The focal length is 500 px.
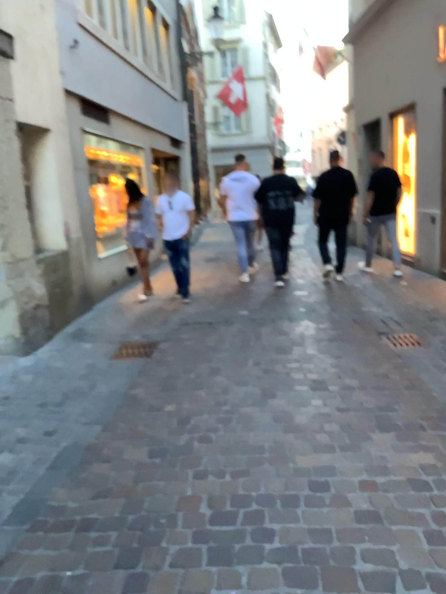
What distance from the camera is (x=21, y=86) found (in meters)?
4.38

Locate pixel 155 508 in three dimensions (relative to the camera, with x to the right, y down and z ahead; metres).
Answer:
(-0.29, 0.94, 2.17)

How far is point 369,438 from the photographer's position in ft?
8.69

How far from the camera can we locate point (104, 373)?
12.9ft

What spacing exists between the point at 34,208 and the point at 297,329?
2.68m

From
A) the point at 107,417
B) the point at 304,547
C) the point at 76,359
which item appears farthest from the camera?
the point at 76,359

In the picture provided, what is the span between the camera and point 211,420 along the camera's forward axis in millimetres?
2967

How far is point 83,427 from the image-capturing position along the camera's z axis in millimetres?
3043

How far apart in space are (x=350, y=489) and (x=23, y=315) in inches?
134

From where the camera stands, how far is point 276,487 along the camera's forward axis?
2248 millimetres

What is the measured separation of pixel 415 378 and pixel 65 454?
2479 mm

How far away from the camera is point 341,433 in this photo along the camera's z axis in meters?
2.71

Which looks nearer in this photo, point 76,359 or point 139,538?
point 139,538

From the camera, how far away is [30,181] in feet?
15.0

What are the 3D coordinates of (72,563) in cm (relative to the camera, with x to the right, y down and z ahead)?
(-55, 101, 184)

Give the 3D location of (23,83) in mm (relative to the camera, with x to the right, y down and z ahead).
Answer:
(-1753, -1827, 4406)

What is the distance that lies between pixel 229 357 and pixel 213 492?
1.81 metres

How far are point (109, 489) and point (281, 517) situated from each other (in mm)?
830

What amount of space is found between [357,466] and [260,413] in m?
0.77

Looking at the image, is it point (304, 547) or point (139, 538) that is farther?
point (139, 538)

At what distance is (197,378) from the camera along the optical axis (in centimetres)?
365

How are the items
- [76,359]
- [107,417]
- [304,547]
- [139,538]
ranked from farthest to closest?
1. [76,359]
2. [107,417]
3. [139,538]
4. [304,547]
